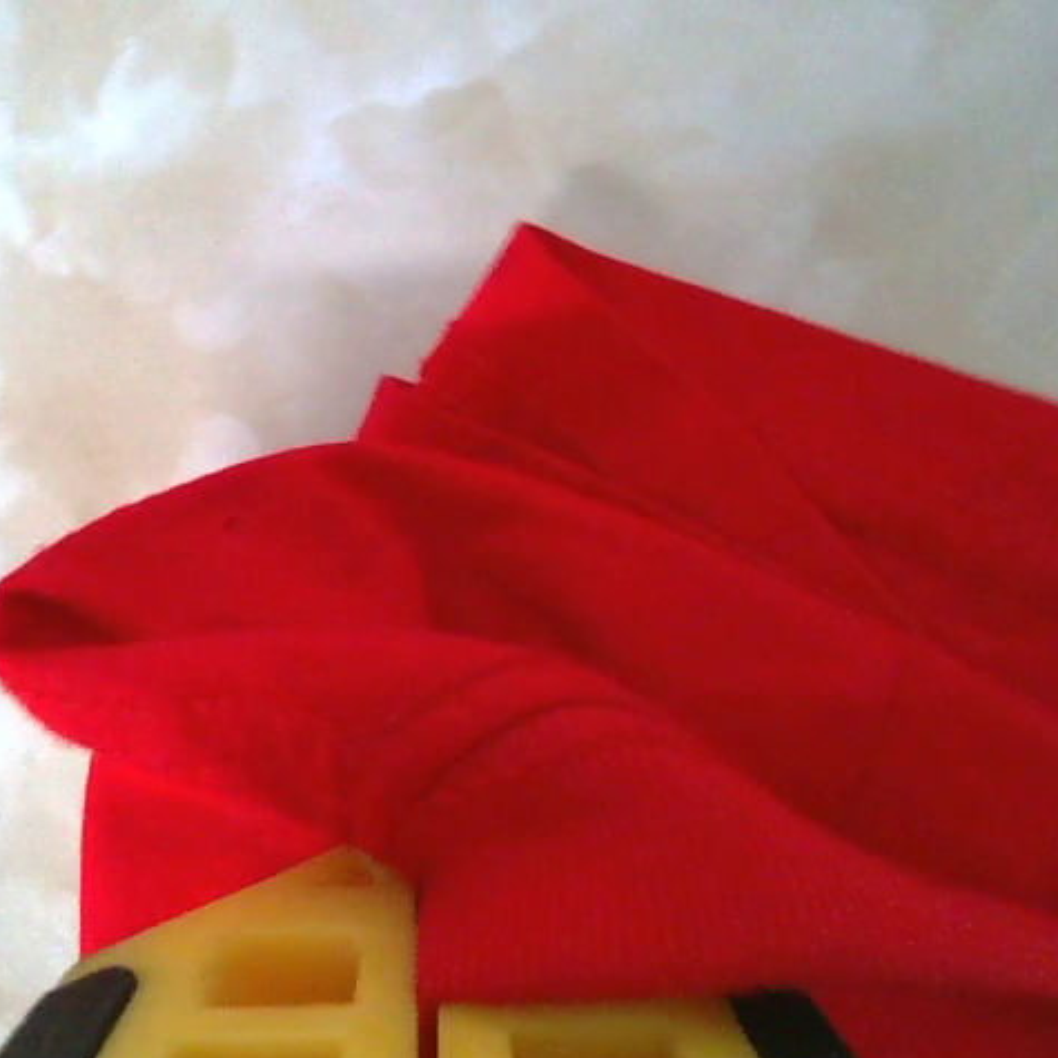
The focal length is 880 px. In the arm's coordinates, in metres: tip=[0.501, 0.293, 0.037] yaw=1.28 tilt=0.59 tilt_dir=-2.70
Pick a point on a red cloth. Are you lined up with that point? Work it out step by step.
Red cloth: pixel (598, 669)
Where the gripper would land: (493, 812)
Offset right in the image ~ 0.016 m
Offset up in the image ~ 0.021 m
Image right, in the arm's axes = (cos(yaw), sin(yaw)) = (cos(1.28), sin(1.28)) = (0.287, 0.958)
Image up, in the arm's axes = (-sin(yaw), cos(yaw)) = (-0.958, 0.287)
Move = offset right * image right + offset up * image up = 0.016 * (0.287, 0.958) + 0.021 * (-0.958, 0.287) = (-0.016, 0.021) m
Goal = tip + move = (0.501, 0.293) + (-0.016, 0.021) = (0.485, 0.314) m
Distance to move = sqrt((-0.016)**2 + 0.021**2) = 0.026 m
Lined up (within 0.02 m)? 0.026 >= 0.02, so no
